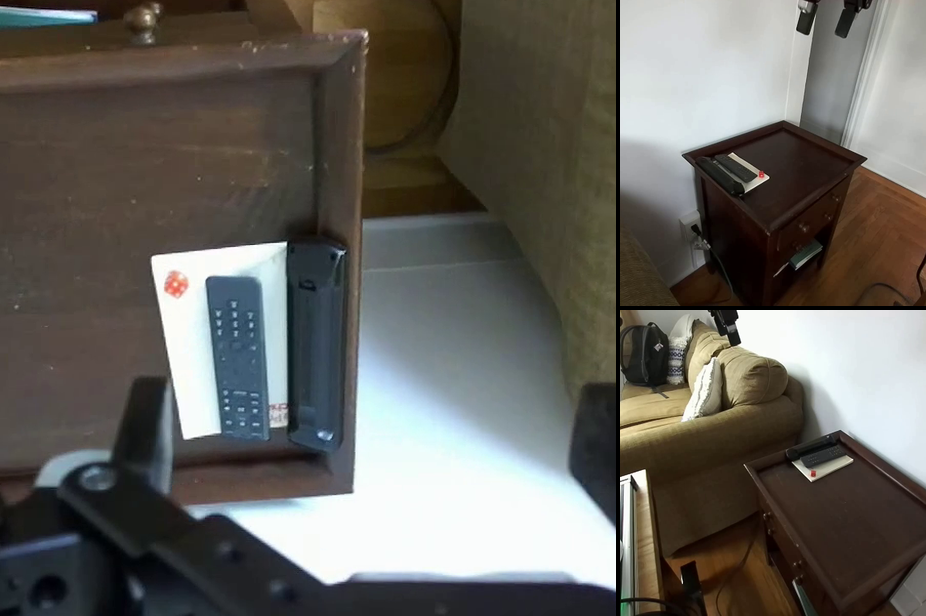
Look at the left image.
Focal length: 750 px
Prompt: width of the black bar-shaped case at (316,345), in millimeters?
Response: 46

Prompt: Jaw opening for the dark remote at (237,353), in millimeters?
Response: 43

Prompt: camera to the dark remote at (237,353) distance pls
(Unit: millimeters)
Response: 626

